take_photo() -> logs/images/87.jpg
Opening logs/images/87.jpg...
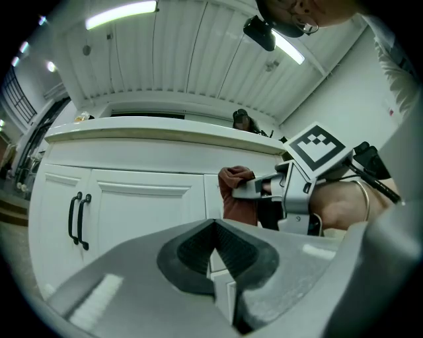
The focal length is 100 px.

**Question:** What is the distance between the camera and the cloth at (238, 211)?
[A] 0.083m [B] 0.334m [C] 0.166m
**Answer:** C

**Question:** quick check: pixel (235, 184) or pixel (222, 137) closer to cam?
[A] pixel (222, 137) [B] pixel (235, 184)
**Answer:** B

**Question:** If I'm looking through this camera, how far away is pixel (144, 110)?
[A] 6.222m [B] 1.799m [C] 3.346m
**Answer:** B

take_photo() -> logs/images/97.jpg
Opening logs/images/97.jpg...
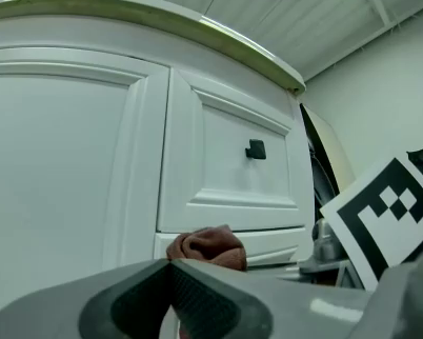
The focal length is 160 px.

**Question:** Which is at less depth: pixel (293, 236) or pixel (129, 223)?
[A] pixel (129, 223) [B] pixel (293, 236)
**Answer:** A

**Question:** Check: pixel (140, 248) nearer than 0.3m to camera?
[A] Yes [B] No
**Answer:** A

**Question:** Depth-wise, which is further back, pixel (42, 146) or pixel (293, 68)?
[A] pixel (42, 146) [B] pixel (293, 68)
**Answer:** B

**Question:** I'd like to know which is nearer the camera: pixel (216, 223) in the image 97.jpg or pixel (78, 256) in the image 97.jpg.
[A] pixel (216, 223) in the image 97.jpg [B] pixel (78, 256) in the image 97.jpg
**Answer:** B

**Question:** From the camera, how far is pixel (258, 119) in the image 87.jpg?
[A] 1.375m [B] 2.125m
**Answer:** B

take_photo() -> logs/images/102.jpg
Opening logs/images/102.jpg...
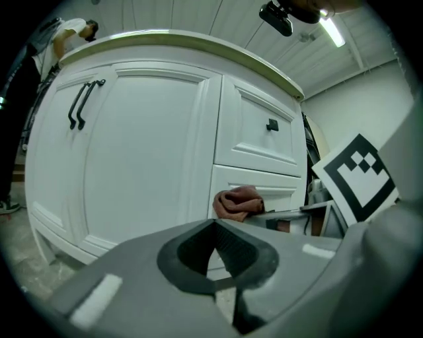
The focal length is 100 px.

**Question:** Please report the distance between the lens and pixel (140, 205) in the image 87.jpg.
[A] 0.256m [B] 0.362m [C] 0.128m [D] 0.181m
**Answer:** D

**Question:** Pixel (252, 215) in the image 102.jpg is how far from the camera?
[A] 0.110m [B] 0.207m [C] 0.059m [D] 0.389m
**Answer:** A

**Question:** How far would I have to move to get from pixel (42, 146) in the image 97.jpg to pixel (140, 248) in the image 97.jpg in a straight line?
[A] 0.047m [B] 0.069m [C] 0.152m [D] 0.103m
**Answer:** C

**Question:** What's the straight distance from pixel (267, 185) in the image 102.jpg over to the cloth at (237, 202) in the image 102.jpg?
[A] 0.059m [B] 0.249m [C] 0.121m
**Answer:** C

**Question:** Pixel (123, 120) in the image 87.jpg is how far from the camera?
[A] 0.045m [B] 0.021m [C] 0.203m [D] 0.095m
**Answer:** C

